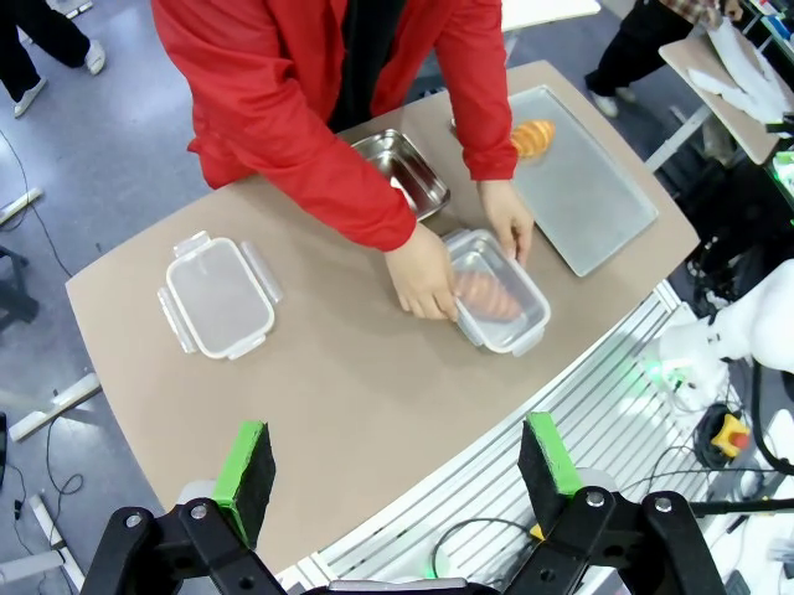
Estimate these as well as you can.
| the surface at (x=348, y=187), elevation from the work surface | 0.206 metres. |
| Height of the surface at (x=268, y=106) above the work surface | 0.280 metres. |
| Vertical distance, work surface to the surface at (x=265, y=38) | 0.342 metres. |
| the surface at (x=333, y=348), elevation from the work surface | 0.000 metres. |
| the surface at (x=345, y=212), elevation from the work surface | 0.184 metres. |
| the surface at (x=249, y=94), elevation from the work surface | 0.298 metres. |
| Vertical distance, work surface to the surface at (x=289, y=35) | 0.328 metres. |
